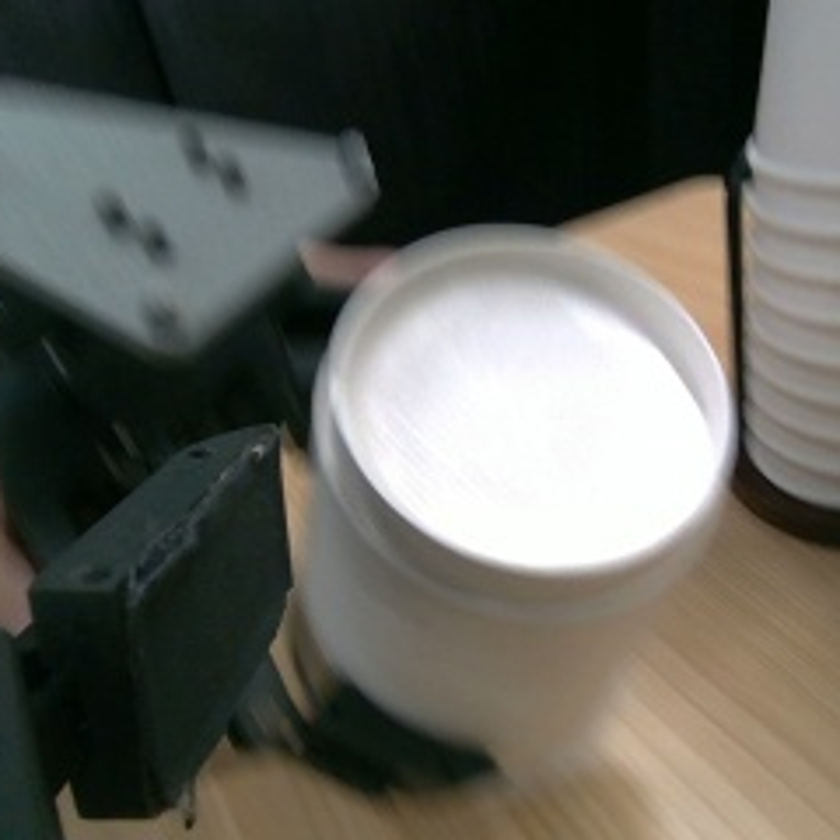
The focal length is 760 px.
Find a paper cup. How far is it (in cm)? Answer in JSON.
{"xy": [523, 404], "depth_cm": 13.2}
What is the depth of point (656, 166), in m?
1.468
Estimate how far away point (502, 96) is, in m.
1.269
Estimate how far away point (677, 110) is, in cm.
144.0
